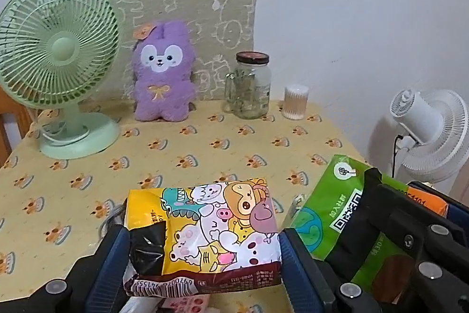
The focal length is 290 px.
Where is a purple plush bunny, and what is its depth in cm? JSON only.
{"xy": [165, 56], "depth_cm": 58.7}
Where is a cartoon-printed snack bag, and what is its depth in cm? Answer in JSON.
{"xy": [201, 239], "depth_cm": 12.0}
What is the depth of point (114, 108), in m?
0.68
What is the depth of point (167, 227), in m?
0.12
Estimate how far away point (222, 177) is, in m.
0.46
